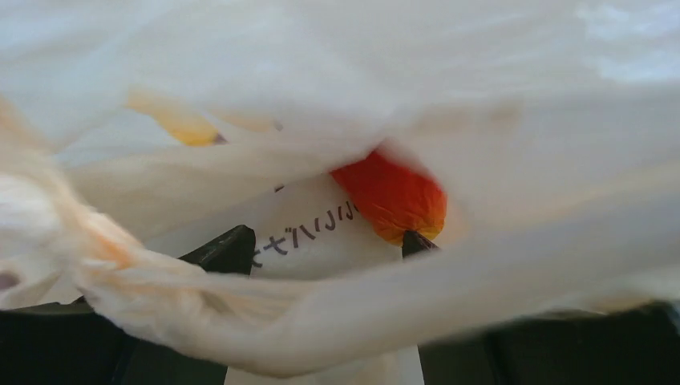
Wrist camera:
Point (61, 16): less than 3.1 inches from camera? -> No.
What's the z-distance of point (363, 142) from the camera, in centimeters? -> 18.3 centimeters.
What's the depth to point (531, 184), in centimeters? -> 21.6 centimeters.
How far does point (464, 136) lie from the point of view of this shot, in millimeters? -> 210 millimeters.
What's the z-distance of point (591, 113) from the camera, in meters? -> 0.239 meters.
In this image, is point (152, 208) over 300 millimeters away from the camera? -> No.
